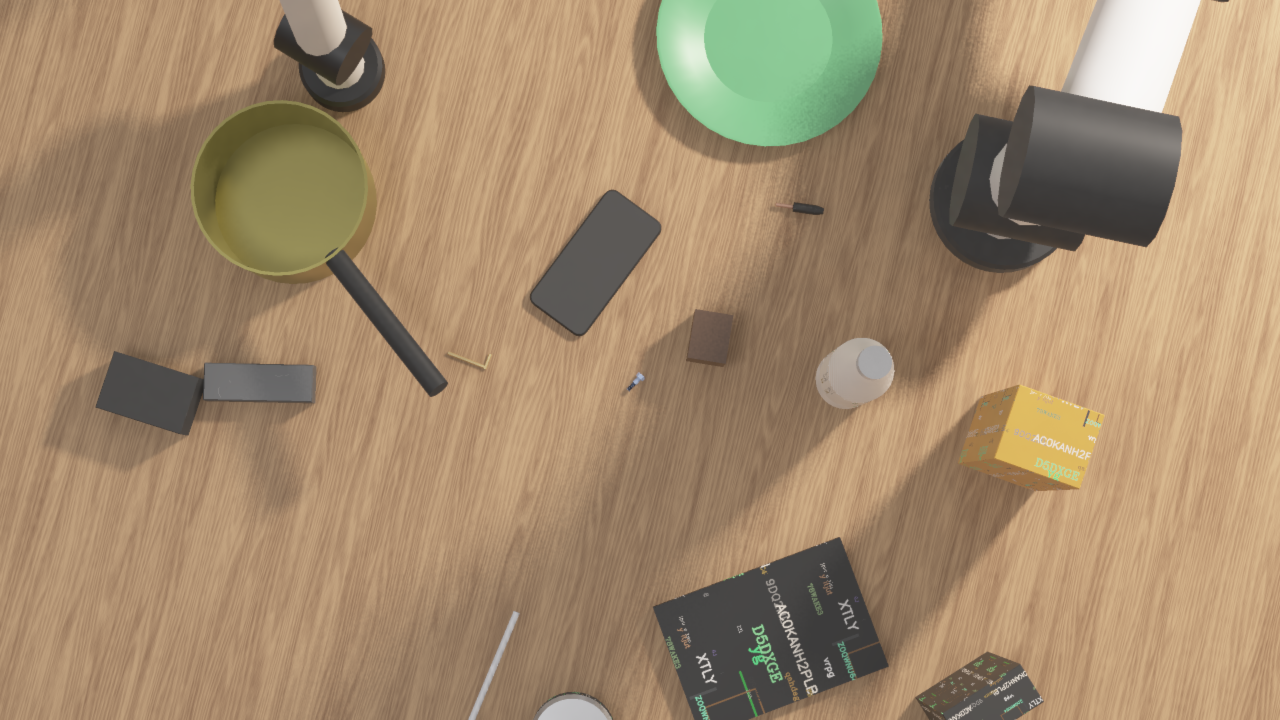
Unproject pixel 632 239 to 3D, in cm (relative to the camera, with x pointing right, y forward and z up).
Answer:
(-0.8, 201.9, 12.1)

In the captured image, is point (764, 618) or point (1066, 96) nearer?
point (1066, 96)

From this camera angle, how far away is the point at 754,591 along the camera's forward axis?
1.988m

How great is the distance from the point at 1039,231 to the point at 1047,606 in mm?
388

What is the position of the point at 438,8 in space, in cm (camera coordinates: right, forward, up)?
(-20.5, 204.2, 35.7)

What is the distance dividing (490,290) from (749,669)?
45.7 cm

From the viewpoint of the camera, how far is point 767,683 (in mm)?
1982

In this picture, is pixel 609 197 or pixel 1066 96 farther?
pixel 609 197

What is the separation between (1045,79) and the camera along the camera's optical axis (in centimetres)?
204.4

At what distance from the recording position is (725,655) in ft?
6.506

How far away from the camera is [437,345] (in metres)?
2.017

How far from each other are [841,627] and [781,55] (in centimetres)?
57.8

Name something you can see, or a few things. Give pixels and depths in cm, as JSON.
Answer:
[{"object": "pot", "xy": [297, 209], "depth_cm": 202.1}, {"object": "block", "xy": [259, 383], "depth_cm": 198.8}]

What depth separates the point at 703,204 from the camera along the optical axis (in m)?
2.031

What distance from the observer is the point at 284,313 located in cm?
201.7

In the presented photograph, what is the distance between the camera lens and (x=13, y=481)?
6.566 feet

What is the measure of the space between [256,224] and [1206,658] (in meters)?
1.043
